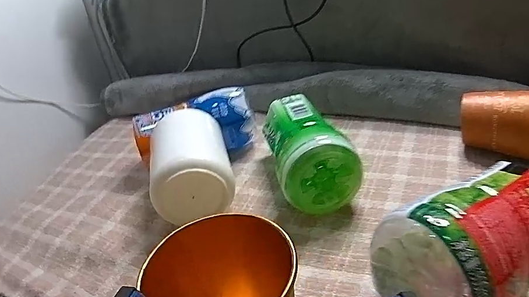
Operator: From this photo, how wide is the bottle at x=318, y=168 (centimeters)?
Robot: 5.7cm
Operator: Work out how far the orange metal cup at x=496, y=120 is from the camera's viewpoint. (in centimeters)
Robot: 26.6cm
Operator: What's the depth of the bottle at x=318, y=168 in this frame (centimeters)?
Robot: 25.9cm
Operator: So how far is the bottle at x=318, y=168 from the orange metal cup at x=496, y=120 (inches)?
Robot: 6.8in
